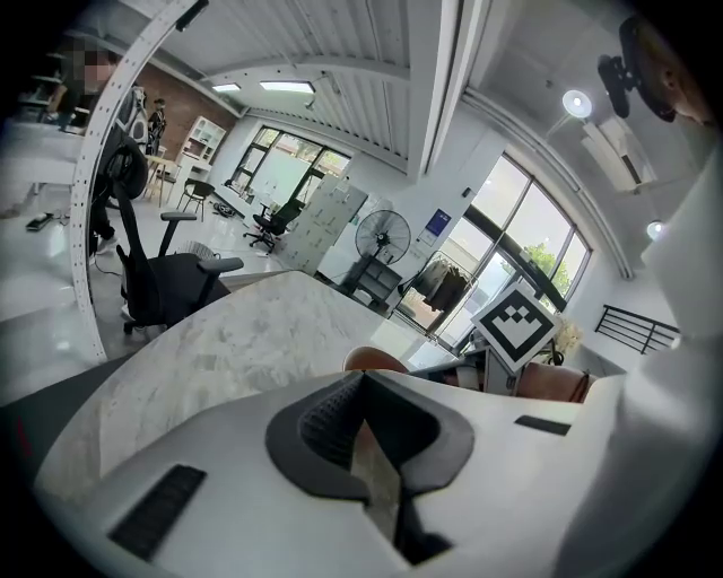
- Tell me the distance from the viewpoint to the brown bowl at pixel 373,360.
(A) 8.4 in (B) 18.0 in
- A
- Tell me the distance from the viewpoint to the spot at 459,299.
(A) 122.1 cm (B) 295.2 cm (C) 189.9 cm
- B
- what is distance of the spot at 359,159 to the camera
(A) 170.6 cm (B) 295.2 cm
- B
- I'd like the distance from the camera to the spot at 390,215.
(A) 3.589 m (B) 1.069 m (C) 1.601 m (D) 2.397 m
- D
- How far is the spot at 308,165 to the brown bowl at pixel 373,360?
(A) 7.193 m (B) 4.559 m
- B
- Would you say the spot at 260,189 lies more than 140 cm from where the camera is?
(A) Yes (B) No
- A
